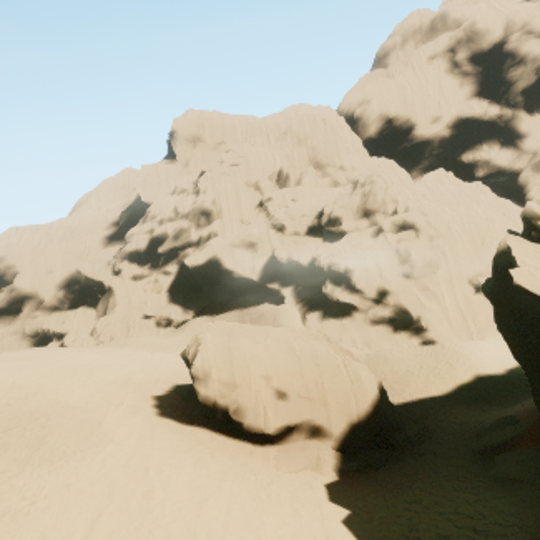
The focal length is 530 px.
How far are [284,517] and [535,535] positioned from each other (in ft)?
24.7

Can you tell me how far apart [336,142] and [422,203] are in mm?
27298

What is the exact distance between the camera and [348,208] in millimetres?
52690

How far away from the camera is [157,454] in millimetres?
19803

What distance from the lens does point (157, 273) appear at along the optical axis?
6404 centimetres

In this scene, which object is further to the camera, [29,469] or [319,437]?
[319,437]

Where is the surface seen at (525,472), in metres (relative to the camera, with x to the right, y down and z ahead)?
(9.40, 7.50, 19.01)

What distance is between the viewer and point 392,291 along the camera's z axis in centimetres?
4182

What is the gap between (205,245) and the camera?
63.1 meters

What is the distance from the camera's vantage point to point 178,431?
2274 cm

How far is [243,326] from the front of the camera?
91.1 feet

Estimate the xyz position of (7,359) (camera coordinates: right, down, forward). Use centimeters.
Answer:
(-1879, 647, 3658)

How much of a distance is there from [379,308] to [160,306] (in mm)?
27882

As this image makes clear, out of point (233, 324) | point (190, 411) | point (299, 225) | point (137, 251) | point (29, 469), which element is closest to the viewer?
point (29, 469)

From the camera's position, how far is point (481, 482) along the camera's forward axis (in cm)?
1928

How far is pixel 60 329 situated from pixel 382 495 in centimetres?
5329

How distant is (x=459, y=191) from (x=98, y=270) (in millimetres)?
43959

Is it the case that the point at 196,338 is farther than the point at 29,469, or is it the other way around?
the point at 196,338

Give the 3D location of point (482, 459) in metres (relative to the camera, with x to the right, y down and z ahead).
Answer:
(8.68, 7.80, 21.13)

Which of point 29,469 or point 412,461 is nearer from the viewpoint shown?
point 29,469

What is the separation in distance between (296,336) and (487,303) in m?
20.0

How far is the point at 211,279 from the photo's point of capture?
191ft

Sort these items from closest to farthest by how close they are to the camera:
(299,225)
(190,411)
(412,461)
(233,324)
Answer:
1. (412,461)
2. (190,411)
3. (233,324)
4. (299,225)
